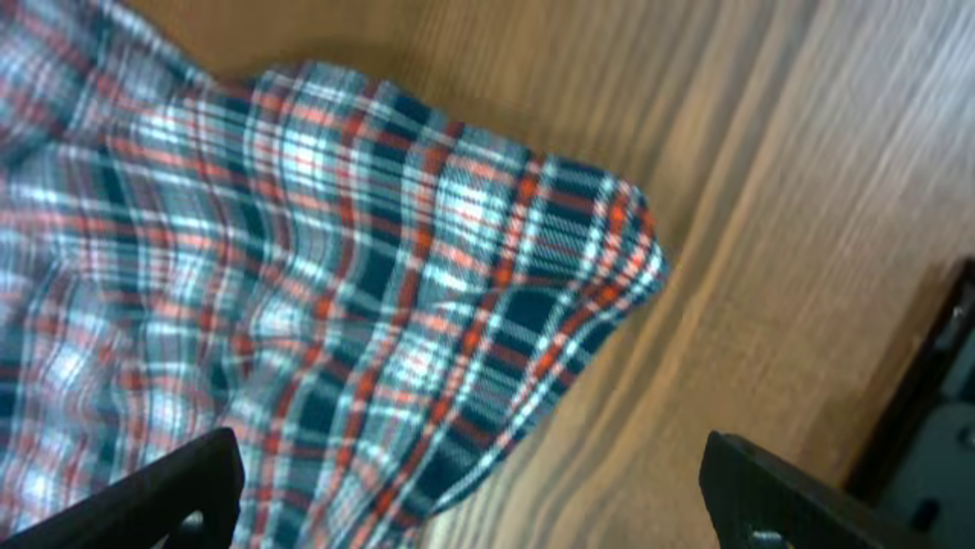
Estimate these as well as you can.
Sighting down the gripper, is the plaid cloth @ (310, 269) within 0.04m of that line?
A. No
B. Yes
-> A
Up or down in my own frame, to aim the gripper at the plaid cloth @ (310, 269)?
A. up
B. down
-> B
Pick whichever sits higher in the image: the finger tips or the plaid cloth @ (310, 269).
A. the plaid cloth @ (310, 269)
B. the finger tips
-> A
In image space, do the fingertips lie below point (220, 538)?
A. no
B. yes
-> A
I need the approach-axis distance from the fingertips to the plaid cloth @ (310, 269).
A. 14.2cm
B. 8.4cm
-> A
